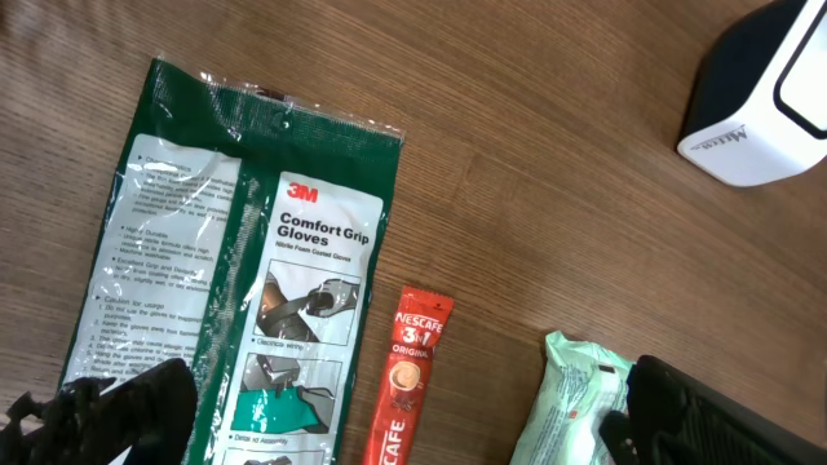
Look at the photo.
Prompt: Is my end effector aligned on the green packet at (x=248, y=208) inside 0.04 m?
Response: nope

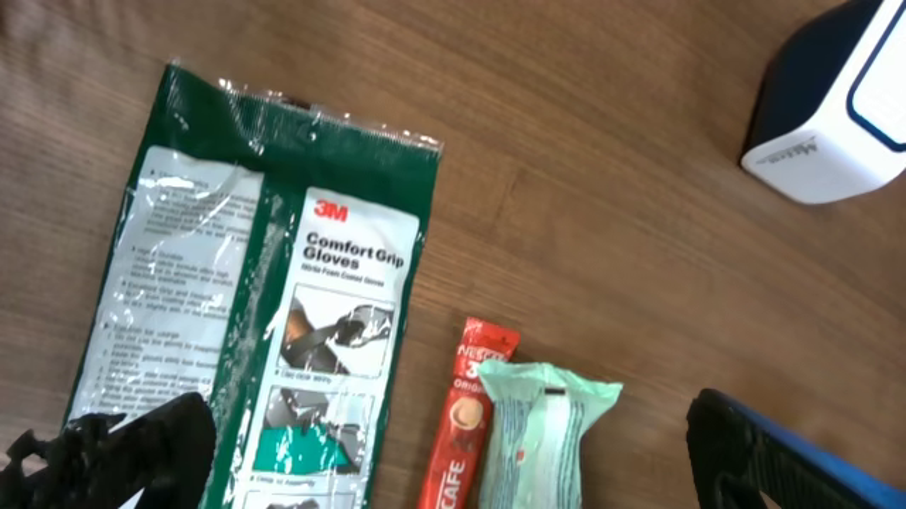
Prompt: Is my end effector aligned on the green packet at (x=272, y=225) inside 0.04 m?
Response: nope

